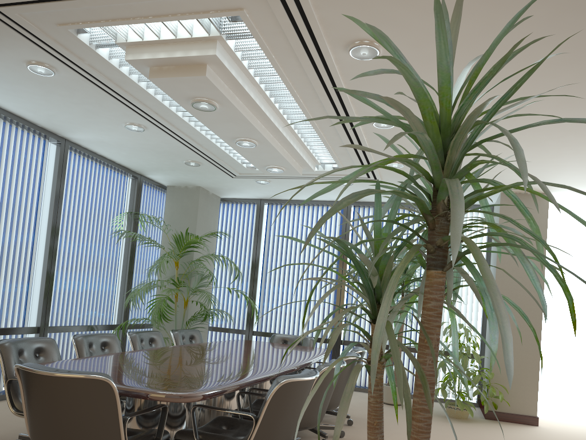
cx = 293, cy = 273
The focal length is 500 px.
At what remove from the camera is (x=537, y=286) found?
1338 millimetres

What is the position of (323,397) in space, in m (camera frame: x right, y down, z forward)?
(0.08, 0.33, 1.35)

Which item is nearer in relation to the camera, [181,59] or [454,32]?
[454,32]

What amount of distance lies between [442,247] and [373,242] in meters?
0.26

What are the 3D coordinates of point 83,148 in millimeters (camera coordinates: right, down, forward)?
(-2650, -1578, 6375)

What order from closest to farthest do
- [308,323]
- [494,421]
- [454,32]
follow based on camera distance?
1. [454,32]
2. [494,421]
3. [308,323]

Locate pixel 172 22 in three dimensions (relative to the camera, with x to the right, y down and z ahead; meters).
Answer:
(-0.81, -1.69, 3.39)

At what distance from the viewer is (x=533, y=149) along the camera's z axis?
5.05 metres

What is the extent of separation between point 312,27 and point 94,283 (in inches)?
200

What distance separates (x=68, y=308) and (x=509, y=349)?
21.2 feet

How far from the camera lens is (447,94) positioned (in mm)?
1081

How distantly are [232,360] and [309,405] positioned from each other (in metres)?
0.94

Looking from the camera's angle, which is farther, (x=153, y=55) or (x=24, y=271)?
(x=24, y=271)

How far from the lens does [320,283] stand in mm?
8384

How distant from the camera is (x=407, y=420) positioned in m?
1.06

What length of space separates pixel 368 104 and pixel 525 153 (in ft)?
15.4

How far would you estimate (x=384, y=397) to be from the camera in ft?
23.4

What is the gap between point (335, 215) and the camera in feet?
27.6

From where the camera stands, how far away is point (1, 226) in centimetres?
539

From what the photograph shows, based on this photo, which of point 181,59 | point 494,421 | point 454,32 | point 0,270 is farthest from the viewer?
point 494,421

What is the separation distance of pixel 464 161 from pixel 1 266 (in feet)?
17.1

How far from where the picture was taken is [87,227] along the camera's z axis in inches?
265
